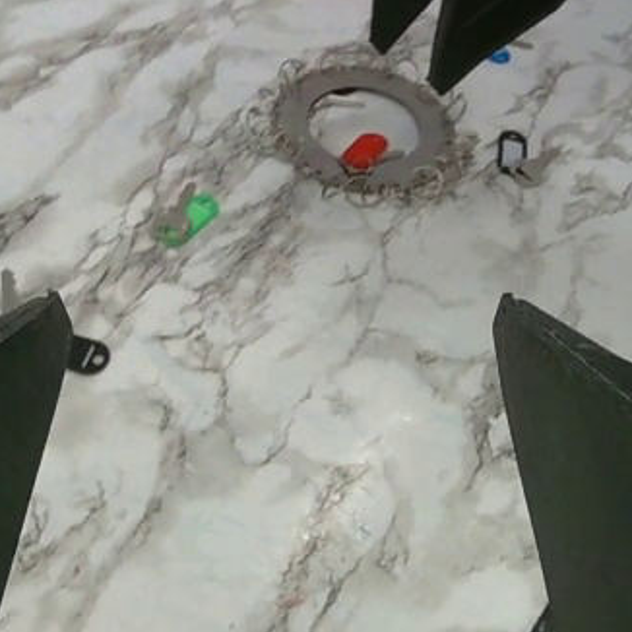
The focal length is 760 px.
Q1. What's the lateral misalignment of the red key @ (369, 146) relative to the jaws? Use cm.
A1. 4.9 cm right.

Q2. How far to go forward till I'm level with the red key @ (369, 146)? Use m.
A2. That'd be 0.316 m.

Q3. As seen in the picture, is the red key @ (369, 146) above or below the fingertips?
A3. In the picture, the red key @ (369, 146) is above the fingertips.

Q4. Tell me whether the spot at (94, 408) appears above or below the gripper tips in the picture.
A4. In the picture, the spot at (94, 408) is below the gripper tips.

